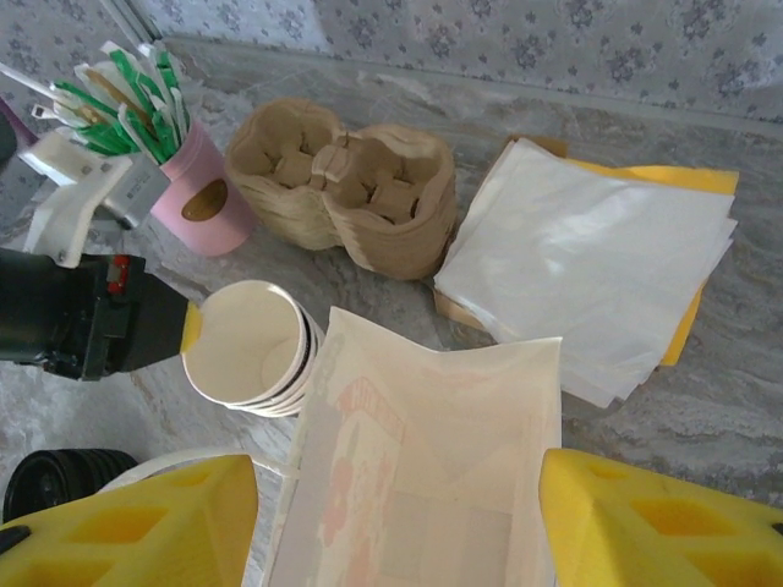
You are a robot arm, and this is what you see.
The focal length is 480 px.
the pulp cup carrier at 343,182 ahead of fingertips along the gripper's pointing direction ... 36.5 centimetres.
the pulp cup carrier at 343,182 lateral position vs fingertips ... 4.5 centimetres to the left.
